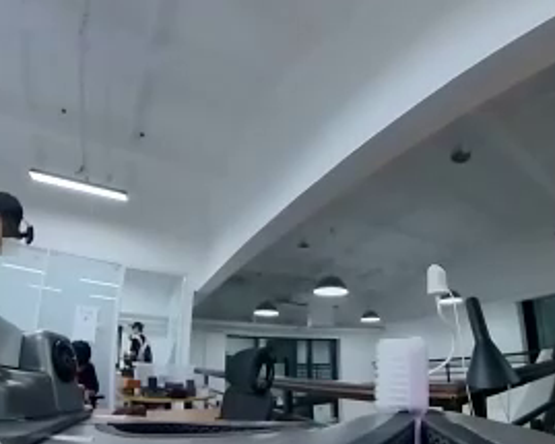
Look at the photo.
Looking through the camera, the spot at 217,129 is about 3.9 m away.
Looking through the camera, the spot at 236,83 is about 3.3 m away.
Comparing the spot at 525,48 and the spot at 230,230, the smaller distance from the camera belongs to the spot at 525,48.
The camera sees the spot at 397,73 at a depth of 1.5 m.
